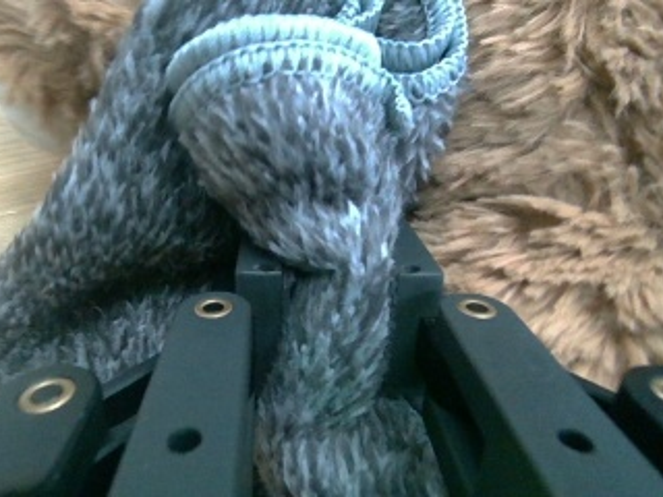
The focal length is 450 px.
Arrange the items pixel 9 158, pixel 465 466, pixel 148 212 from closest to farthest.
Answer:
pixel 465 466 < pixel 148 212 < pixel 9 158

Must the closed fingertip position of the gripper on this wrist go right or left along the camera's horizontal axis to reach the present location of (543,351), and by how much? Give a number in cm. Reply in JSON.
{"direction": "right", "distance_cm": 3.5}

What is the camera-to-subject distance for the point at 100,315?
9.5cm

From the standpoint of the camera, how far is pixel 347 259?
78mm

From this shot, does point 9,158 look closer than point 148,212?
No

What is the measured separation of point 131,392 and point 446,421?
49 millimetres

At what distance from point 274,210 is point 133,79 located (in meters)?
0.036

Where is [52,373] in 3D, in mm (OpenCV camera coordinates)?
(-39, 17, 59)

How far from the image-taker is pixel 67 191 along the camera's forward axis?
83mm

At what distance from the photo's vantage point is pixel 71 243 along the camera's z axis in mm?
84

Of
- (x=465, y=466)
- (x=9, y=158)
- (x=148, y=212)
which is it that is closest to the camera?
(x=465, y=466)

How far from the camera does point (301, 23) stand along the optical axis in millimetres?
78

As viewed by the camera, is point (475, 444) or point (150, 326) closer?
point (475, 444)

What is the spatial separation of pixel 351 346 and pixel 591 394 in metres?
0.036

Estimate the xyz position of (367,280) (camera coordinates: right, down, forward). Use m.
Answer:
(0.006, 0.005, 0.078)

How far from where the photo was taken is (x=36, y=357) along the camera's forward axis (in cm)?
9.0

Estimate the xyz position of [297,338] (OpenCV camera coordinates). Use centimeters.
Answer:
(-0.6, 1.6, 7.8)

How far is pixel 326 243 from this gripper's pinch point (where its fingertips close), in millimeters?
30

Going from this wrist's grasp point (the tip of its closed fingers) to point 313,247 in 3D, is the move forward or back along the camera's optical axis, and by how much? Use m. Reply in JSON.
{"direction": "back", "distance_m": 0.029}

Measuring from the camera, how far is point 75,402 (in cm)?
5.4

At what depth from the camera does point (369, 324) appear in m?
0.077

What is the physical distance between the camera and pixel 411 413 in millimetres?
81

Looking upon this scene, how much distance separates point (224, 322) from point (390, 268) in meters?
0.031

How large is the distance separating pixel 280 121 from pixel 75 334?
6.4 centimetres

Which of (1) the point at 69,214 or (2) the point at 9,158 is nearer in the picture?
(1) the point at 69,214

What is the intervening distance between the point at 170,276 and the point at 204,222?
15 mm

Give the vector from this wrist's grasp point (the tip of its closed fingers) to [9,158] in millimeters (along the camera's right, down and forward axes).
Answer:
(-98, -24, 27)
